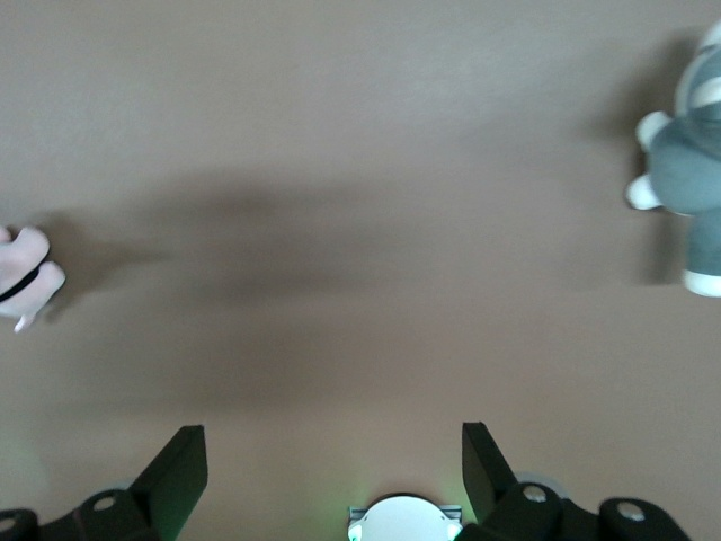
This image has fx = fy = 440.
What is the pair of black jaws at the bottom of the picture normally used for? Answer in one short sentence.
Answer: They are used for gripping and picking up objects.
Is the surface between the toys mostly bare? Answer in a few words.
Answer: Yes, it's mostly bare.
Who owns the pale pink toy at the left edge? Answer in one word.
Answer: Unknown
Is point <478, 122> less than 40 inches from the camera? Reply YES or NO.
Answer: YES
